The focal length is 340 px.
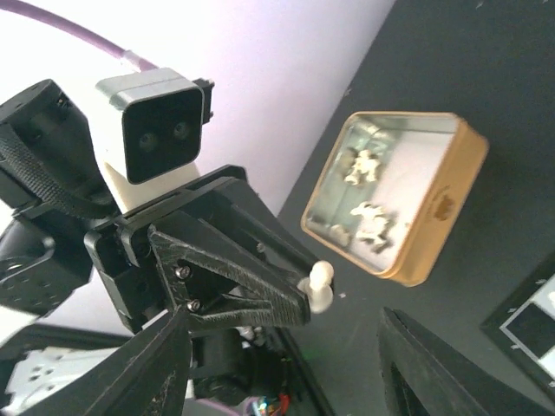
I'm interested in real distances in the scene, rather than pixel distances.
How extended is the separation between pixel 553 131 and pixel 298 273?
306mm

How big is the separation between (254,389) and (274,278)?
362 millimetres

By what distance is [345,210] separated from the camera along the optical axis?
50.0cm

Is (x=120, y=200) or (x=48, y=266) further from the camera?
(x=48, y=266)

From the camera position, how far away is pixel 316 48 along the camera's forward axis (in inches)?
25.23

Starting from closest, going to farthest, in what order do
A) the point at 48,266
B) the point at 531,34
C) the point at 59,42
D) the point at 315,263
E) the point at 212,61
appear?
the point at 315,263 → the point at 48,266 → the point at 531,34 → the point at 59,42 → the point at 212,61

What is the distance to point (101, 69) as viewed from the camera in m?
0.530

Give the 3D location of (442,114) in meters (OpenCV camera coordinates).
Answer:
(0.172, -0.096, 0.344)

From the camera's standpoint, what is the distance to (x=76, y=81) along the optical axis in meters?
0.523

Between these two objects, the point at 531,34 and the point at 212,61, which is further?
the point at 212,61

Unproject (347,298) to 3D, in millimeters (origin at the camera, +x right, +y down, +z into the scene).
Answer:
(96, 118, 446)

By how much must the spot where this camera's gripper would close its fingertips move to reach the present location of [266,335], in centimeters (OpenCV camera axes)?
(-1.5, 17.0, 44.8)

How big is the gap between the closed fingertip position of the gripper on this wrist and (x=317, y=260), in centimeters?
5.7

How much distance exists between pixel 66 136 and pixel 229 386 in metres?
0.335

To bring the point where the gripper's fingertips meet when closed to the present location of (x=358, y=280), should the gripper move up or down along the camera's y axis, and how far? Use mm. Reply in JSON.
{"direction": "down", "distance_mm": 59}

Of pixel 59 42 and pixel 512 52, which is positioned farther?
pixel 59 42

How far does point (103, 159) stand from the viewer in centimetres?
15.7

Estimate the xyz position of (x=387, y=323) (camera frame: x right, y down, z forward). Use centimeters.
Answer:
(2.9, 3.0, 8.7)

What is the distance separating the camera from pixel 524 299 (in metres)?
0.269

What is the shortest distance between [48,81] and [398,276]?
0.333m

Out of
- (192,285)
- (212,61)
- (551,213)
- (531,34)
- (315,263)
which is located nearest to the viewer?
(315,263)

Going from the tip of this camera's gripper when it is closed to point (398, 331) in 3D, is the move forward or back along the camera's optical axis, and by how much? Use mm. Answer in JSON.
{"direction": "back", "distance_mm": 17}

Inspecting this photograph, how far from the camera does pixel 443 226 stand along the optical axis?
13.83 inches

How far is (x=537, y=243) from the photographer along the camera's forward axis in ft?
0.944

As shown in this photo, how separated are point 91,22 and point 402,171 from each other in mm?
503

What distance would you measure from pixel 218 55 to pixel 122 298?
0.524 m

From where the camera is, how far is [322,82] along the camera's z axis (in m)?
0.671
